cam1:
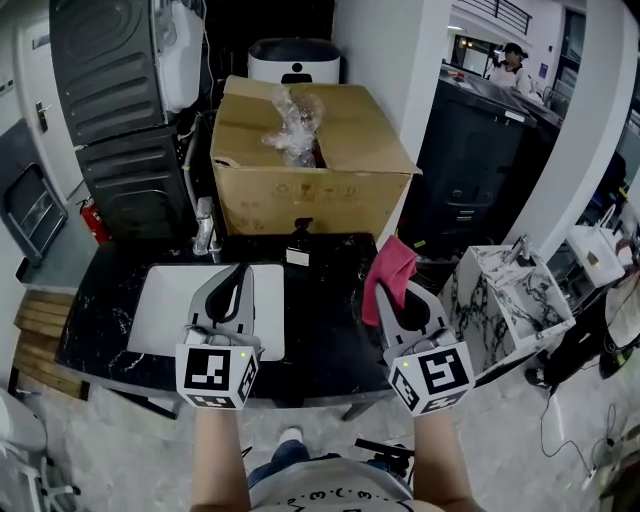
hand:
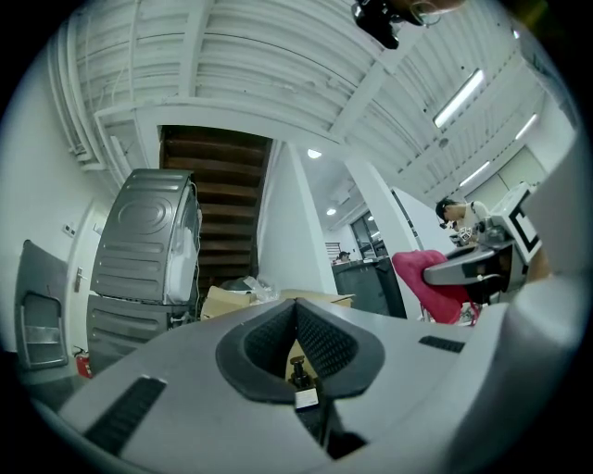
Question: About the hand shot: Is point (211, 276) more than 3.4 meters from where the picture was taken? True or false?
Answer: false

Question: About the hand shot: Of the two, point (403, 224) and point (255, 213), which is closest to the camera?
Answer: point (403, 224)

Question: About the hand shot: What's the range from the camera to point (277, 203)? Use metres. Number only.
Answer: 1.57

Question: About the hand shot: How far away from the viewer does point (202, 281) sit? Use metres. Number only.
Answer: 2.01

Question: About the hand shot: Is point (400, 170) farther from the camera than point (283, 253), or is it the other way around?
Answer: point (400, 170)

